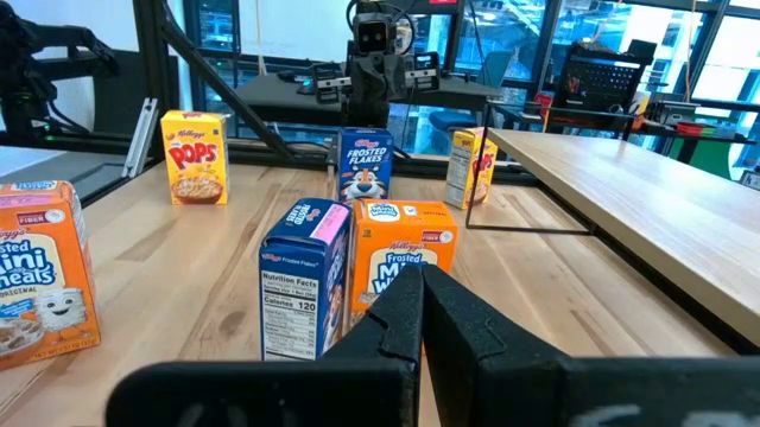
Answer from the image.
- Vertically, in the tool's frame, how far is it from the tool tip's line to the orange box located at (49, 319)?
A. 109 millimeters up
B. 109 millimeters down
- B. 109 millimeters down
- The blue box located at (304, 244) within 60 millimeters of the fingers' ends?
A. No
B. Yes
- A. No
- Figure out whether the orange box located at (49, 319) lies left or right of the hand.
A. right
B. left
- B. left
- tcp to the orange box located at (49, 319) along the approach axis, how far
A. 67 millimeters
B. 131 millimeters
- B. 131 millimeters
